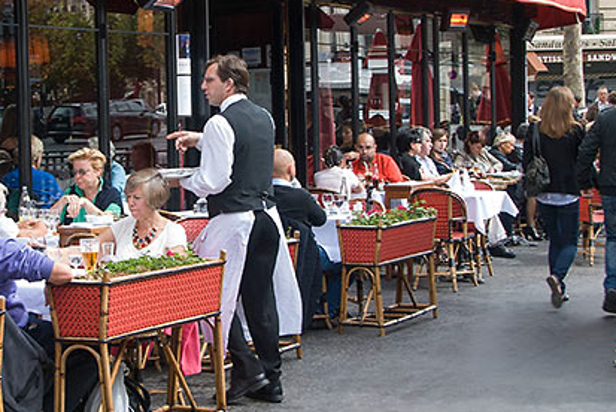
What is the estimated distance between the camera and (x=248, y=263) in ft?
22.4

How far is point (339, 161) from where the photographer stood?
39.8ft

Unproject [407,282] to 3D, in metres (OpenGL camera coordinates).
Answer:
(0.80, -0.62, -9.89)

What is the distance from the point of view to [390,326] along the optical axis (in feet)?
30.4

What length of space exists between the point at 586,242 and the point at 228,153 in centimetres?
764

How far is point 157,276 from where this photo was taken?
569 cm

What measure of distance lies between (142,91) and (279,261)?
172 inches

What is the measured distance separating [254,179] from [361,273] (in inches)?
105

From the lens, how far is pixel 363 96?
51.8ft

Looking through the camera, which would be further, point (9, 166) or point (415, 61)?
point (415, 61)

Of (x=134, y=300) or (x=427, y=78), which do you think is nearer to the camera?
(x=134, y=300)

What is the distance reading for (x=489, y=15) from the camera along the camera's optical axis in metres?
19.2

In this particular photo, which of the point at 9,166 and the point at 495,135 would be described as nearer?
the point at 9,166

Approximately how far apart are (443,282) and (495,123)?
8.63m

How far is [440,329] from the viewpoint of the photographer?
9247 mm

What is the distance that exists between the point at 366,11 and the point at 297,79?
1730mm

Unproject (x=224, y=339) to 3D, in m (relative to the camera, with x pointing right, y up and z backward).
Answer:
(-0.49, -0.77, -6.95)

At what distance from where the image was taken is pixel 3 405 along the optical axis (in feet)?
17.4

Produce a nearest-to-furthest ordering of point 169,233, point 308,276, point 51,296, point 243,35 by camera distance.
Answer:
point 51,296, point 169,233, point 308,276, point 243,35

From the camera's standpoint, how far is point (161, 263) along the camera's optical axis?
586 cm

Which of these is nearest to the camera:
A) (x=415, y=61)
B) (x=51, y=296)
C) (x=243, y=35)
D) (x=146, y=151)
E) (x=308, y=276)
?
(x=51, y=296)

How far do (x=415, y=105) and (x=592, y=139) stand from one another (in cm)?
745

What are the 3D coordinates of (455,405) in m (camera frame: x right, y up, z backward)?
(0.81, -1.10, -6.83)
